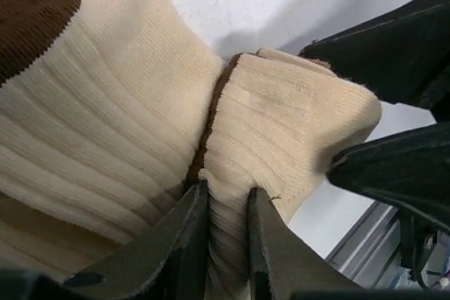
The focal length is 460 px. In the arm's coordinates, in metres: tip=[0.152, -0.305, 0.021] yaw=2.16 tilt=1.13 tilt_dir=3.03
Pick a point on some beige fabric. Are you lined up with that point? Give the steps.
Beige fabric: pixel (89, 135)
Going straight down, the gripper lands at: (184, 187)
Gap right in the image ≈ -0.046 m
Gap up in the image ≈ 0.023 m
Image right, in the arm's axes = (cos(yaw), sin(yaw)) = (cos(2.16), sin(2.16)) = (-0.556, 0.831)
Image up, in the arm's axes = (-sin(yaw), cos(yaw)) = (-0.831, -0.556)
Move = gap right × image right + gap up × image up = -0.046 × (-0.556, 0.831) + 0.023 × (-0.831, -0.556) = (0.006, -0.051) m
Goal = tip + move = (0.152, -0.305) + (0.006, -0.051) = (0.158, -0.356) m
Length of the move = √(0.006² + (-0.051)²) = 0.051 m
Lined up (within 0.02 m)? 0.051 ≥ 0.02, so no
